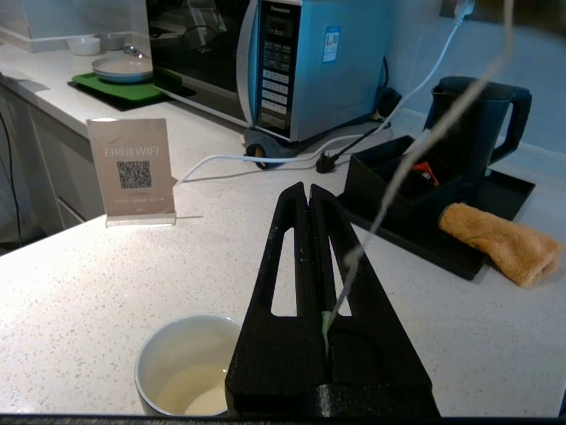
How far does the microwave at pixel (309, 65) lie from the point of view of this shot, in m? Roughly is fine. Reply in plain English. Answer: The distance from the camera to the microwave at pixel (309, 65) is 0.71m.
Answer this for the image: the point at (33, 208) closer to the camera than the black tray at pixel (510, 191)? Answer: No.
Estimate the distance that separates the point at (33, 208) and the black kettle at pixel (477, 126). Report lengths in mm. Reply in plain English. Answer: The segment joining the point at (33, 208) and the black kettle at pixel (477, 126) has a length of 1703mm.
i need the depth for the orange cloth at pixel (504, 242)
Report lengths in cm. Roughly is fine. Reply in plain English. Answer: The camera is separated from the orange cloth at pixel (504, 242) by 53cm.
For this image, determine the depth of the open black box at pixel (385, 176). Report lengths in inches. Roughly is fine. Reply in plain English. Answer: The camera is separated from the open black box at pixel (385, 176) by 24in.
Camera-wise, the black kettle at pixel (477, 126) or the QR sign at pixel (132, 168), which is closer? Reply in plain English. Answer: In the depth comparison of the black kettle at pixel (477, 126) and the QR sign at pixel (132, 168), the closer one is the QR sign.
